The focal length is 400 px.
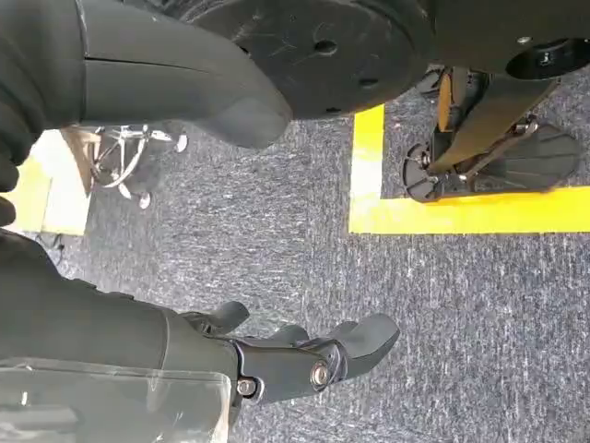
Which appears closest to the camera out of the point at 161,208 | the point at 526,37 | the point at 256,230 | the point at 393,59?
the point at 393,59

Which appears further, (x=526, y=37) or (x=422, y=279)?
(x=422, y=279)

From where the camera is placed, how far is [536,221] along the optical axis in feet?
1.86

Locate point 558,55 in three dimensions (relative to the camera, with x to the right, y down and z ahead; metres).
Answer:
(0.167, -0.105, 0.253)

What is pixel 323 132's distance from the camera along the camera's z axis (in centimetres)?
82.4

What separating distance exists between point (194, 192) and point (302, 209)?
1.221 feet

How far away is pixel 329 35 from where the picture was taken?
14.5 centimetres

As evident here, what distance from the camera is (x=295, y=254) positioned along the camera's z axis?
82.5 centimetres

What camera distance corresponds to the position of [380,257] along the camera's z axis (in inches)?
27.89

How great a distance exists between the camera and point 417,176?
0.67 m

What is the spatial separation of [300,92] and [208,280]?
848 mm

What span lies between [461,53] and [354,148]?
536 mm

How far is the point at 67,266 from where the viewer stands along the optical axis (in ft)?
4.84

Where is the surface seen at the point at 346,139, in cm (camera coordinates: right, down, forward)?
(10.0, -16.0, 78.7)

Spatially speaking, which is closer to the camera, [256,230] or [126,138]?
[256,230]

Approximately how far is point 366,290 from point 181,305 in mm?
538

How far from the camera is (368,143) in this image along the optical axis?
0.76m

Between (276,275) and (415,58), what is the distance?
0.71 meters

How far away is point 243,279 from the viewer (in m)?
0.91

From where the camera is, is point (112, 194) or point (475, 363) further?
point (112, 194)

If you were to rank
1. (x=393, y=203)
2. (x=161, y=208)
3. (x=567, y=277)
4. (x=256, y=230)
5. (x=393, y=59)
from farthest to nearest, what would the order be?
(x=161, y=208)
(x=256, y=230)
(x=393, y=203)
(x=567, y=277)
(x=393, y=59)

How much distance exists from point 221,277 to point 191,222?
192mm

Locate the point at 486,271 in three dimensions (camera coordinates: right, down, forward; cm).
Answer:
(28.7, 7.5, 59.8)
